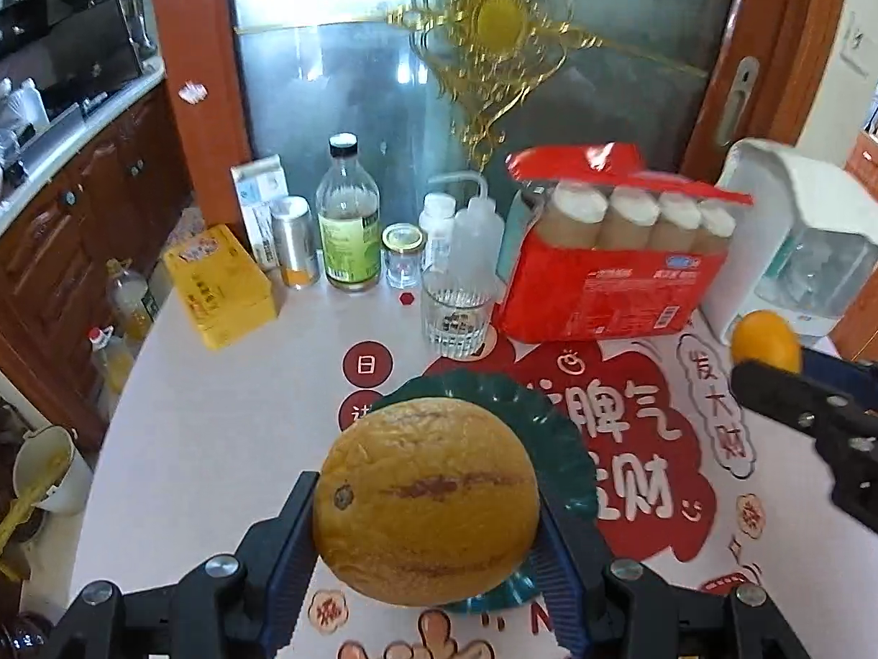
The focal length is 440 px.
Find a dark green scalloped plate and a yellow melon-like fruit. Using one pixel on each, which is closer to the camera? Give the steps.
Dark green scalloped plate: at (554, 447), depth ≈ 41.9 cm
Yellow melon-like fruit: at (426, 505), depth ≈ 8.0 cm
Compare the depths: 8.0 < 41.9
Closer: yellow melon-like fruit
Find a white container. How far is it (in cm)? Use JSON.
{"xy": [439, 213], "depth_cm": 51.4}
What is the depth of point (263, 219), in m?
0.53
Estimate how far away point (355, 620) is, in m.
0.33
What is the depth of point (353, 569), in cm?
8.5
